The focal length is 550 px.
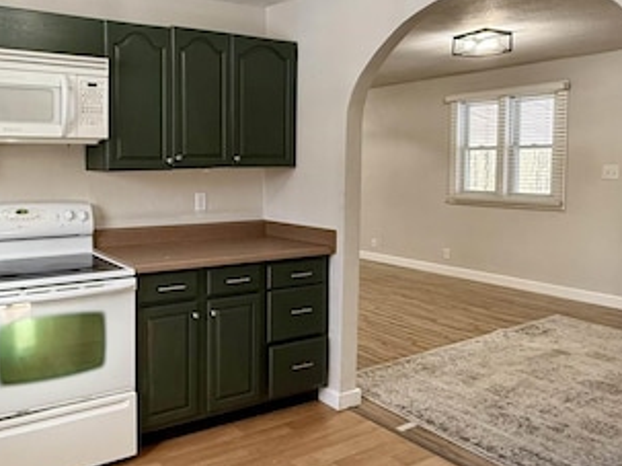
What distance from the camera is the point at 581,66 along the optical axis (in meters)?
5.96

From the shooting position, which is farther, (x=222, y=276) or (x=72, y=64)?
(x=222, y=276)

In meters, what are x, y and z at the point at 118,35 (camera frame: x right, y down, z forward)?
(-0.98, -1.01, 2.58)

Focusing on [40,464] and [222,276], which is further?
[222,276]

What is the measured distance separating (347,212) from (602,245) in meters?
3.67

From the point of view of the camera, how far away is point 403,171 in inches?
297

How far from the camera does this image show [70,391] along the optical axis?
7.48 feet

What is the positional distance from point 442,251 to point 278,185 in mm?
4016

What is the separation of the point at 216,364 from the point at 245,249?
646 mm

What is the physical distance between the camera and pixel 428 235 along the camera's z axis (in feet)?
24.2

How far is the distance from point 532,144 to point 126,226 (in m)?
4.76

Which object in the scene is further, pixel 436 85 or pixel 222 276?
pixel 436 85

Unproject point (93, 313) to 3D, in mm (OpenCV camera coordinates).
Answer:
(-973, 361, 2314)

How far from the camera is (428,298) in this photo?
237 inches

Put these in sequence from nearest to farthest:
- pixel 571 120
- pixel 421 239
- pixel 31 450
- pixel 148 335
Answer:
pixel 31 450 < pixel 148 335 < pixel 571 120 < pixel 421 239

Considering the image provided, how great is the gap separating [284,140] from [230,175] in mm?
428

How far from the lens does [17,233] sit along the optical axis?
248cm

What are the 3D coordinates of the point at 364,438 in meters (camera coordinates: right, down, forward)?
(0.23, 1.03, 3.02)

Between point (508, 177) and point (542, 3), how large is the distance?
288cm

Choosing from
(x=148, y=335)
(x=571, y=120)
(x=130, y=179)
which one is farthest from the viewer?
(x=571, y=120)

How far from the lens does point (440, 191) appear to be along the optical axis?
7.16 metres

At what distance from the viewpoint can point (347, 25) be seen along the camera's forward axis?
3.09 meters

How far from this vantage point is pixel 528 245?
6474 mm
